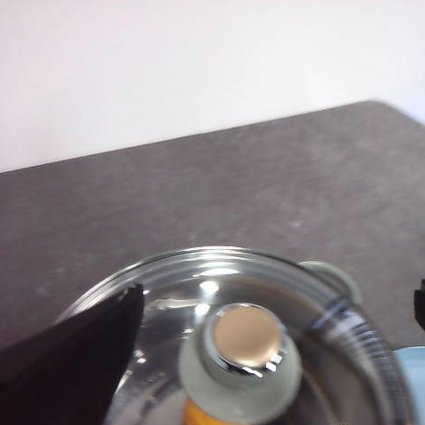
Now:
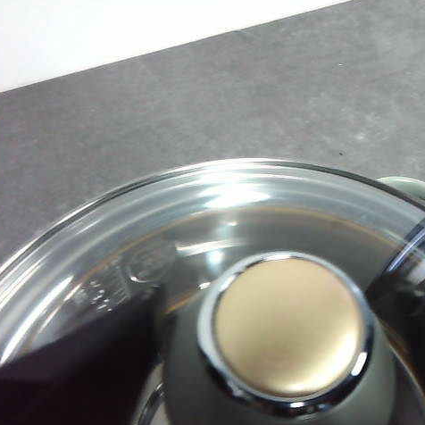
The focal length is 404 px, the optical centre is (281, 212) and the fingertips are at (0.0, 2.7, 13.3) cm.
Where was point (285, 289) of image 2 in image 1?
[246, 322]
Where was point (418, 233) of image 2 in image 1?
[333, 305]
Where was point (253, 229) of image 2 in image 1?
[223, 292]
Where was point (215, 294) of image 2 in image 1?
[212, 320]
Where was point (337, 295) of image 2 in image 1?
[271, 326]
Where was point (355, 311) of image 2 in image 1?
[279, 333]
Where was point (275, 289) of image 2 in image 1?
[241, 322]
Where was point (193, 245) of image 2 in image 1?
[182, 302]
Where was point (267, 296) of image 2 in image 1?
[236, 325]
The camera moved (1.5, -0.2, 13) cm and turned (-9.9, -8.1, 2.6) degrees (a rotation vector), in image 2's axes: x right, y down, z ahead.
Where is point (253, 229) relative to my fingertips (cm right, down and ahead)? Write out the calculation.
Same point in image 1: (223, 292)
Lens distortion: small
Corrected for the turn = (223, 292) rotated by (9.9, 8.1, -2.6) degrees = (283, 222)
Parallax in x = 283 - 253 = 30 px
Pixels from centre = 283 - 281 = 2 px
Depth = (focal length * move right - pixels from centre * move ahead) / parallax = (404 * 1.5 - 2 * 13) / 30 = (606 - 26) / 30 = 580 / 30 = 19.3 cm
Right of the camera = (x - centre x) * depth / focal length = (253 - 281) * 19.3 / 404 = -1.3 cm
Down from the camera = (y - centre y) * depth / focal length = (229 - 212) * 19.3 / 404 = 0.8 cm
Offset = (right, down, depth) - fingertips = (-1.3, 0.8, 19.3) - (0.0, 2.7, 13.3) = (-1.3, -1.9, 6.0) cm
If I closed now, would that point be between the fingertips? no
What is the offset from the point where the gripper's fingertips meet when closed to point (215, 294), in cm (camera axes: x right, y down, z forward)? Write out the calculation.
Same point in image 1: (212, 320)
Lens distortion: small
Corrected for the turn = (212, 320) rotated by (9.9, 8.1, -2.6) degrees = (274, 248)
Parallax in x = 274 - 215 = 59 px
Pixels from centre = 274 - 281 = -7 px
Depth = (focal length * move right - pixels from centre * move ahead) / parallax = (404 * 1.5 - (-7) * 13) / 59 = (606 - (-91)) / 59 = 697 / 59 = 11.8 cm
Right of the camera = (x - centre x) * depth / focal length = (215 - 281) * 11.8 / 404 = -1.9 cm
Down from the camera = (y - centre y) * depth / focal length = (294 - 212) * 11.8 / 404 = 2.4 cm
Offset = (right, down, depth) - fingertips = (-1.9, 2.4, 11.8) - (0.0, 2.7, 13.3) = (-1.9, -0.3, -1.5) cm
If I closed now, would that point be between the fingertips? yes
